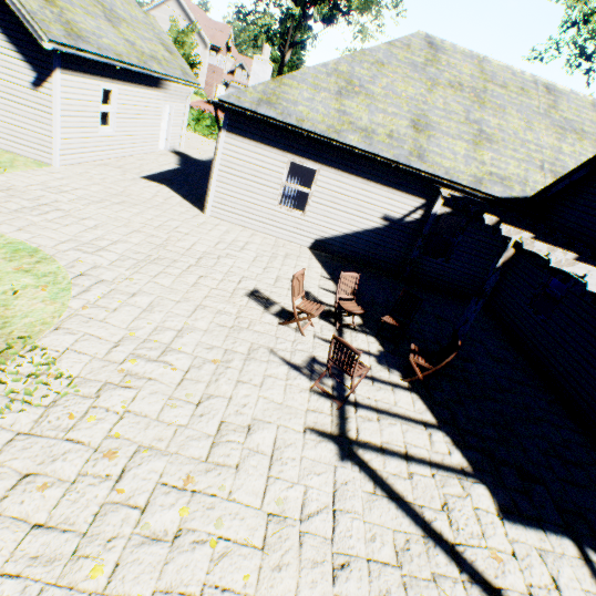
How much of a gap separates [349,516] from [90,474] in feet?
9.24

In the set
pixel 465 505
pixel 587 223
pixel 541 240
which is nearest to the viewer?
pixel 465 505

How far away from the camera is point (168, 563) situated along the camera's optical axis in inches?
130

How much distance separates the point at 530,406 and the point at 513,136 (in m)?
9.14

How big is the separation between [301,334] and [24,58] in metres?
11.2

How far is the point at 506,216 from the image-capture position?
835 cm

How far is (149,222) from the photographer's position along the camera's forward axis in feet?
32.3

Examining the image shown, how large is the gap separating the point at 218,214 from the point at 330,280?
4.49 meters

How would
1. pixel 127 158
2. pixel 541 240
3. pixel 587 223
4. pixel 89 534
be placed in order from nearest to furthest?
pixel 89 534, pixel 541 240, pixel 587 223, pixel 127 158

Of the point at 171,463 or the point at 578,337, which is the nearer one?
the point at 171,463

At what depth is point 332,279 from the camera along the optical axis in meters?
10.1

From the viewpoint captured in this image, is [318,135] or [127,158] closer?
[318,135]

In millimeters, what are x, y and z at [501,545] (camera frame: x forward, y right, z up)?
(4316, 2506, -3034)

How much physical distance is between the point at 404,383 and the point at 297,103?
27.9 ft

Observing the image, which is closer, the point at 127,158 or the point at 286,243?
the point at 286,243

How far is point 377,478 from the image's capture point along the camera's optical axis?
4682 mm

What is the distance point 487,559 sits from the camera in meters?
4.11

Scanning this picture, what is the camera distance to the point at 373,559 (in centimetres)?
379

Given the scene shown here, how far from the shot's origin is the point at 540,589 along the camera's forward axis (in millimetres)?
3970

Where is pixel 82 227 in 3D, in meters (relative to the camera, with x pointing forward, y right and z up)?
(8.43, -4.95, 1.64)

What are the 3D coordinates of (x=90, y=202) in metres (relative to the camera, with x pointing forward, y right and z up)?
(9.85, -5.60, 2.62)

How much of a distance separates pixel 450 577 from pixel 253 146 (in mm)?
10595

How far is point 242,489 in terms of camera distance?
4.07 metres
